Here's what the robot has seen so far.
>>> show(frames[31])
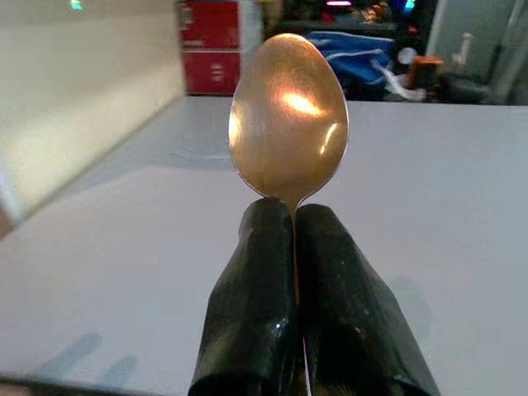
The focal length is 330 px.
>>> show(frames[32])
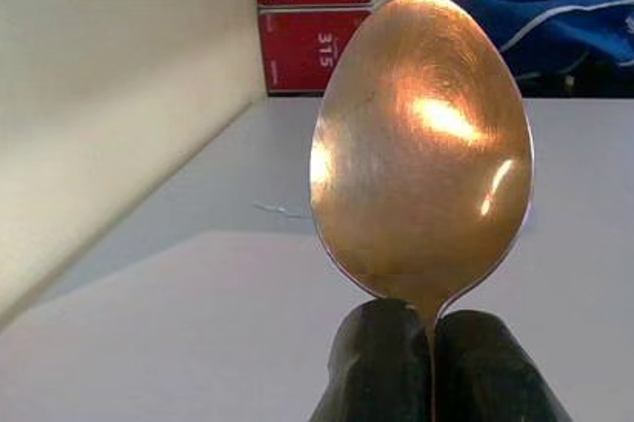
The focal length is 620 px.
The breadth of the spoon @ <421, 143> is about 4 cm.
